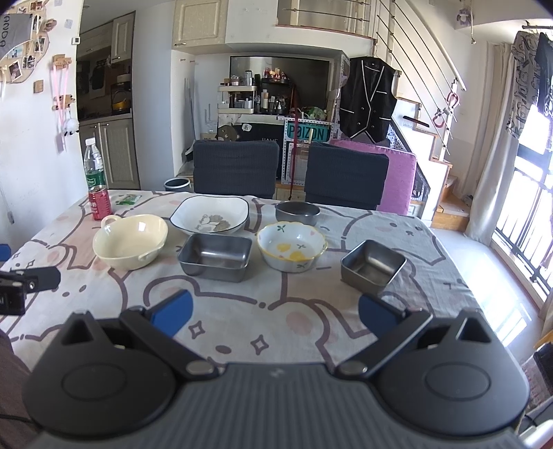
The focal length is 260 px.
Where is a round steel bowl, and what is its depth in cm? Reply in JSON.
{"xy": [304, 212], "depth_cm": 69.3}
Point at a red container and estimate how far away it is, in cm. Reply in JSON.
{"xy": [99, 197], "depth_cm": 60.0}
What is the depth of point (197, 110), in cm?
240.3
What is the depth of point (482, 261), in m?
1.872
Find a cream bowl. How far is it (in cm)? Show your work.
Location: (290, 247)
Edges: (259, 247), (327, 247)
Apparent span = 327 - 259 = 68 px
True span ≈ 14.2 cm
Depth = focal length · true span / apparent span = 260 · 14.2 / 68 = 54.3 cm
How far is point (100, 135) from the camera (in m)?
2.090
